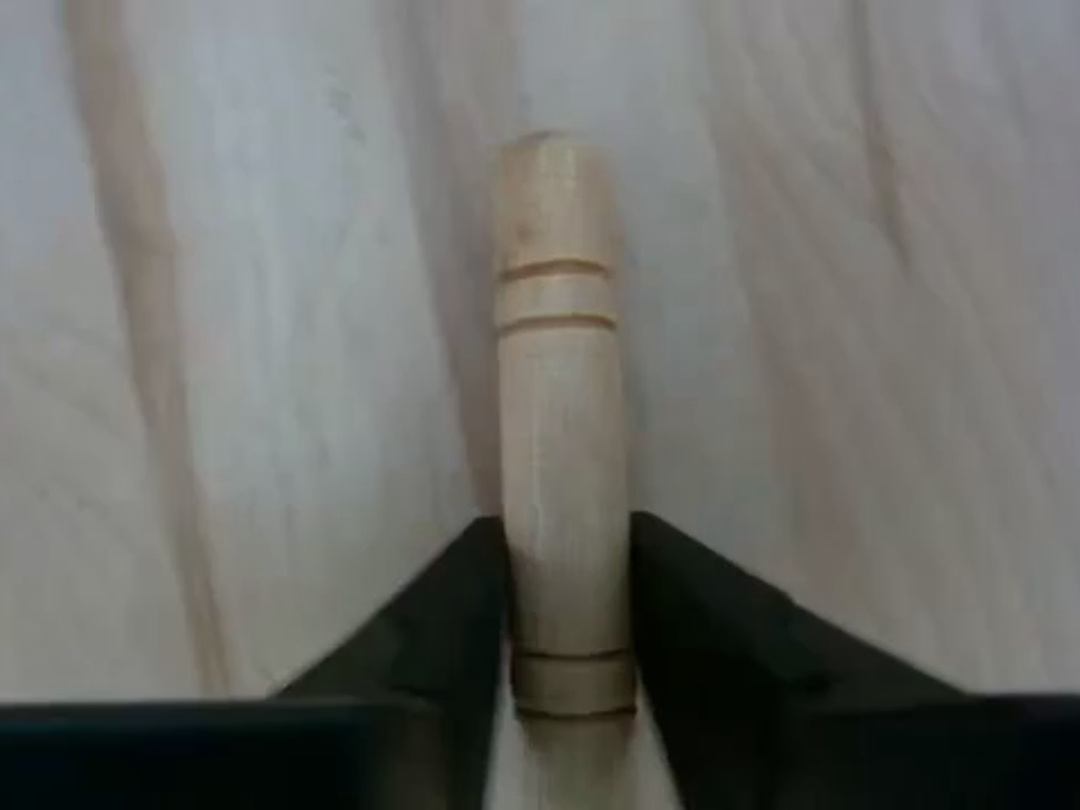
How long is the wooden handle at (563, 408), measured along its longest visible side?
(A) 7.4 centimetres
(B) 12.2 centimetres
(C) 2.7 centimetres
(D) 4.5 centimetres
(A) 7.4 centimetres

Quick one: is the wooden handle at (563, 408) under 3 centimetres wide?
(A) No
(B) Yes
(B) Yes

